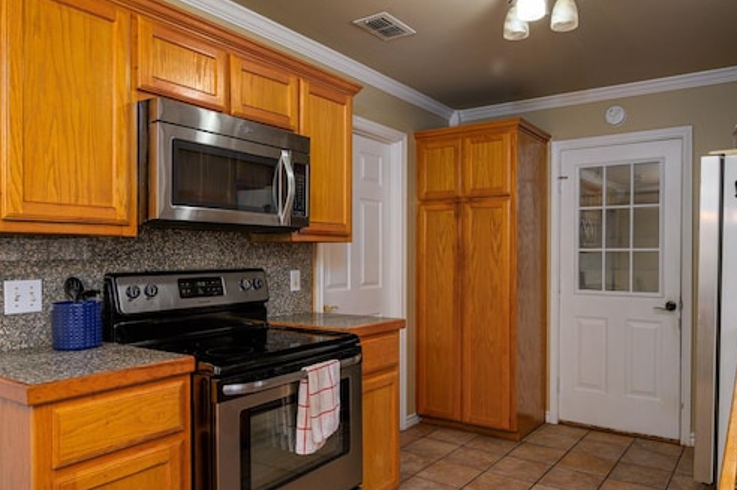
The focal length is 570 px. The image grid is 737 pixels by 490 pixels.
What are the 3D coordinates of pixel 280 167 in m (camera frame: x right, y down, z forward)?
(-0.37, -0.33, 2.43)

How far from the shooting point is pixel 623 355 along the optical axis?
3.84 metres

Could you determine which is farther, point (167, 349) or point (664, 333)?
point (664, 333)

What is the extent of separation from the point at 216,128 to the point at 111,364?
37.4 inches

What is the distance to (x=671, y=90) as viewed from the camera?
12.1 ft

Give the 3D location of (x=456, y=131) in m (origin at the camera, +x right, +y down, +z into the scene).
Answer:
(0.61, -0.78, 3.90)

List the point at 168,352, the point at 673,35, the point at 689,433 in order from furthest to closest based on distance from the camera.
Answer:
the point at 689,433 → the point at 673,35 → the point at 168,352

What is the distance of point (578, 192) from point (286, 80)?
2440 millimetres

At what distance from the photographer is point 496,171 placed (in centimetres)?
374

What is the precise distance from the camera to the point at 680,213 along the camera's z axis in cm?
364

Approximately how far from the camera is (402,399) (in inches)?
156

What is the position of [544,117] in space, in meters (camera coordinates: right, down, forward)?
(1.31, -0.95, 4.18)

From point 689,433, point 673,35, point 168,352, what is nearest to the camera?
point 168,352

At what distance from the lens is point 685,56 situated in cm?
323

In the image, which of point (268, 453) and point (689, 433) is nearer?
point (268, 453)

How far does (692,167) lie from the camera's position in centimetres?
361

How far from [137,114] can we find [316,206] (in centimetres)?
96

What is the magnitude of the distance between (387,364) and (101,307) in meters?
1.29

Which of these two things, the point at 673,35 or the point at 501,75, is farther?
the point at 501,75

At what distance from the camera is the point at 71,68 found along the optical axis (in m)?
1.83

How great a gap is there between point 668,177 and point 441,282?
1679 mm

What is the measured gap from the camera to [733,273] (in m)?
2.69

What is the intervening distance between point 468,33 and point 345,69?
2.62 ft
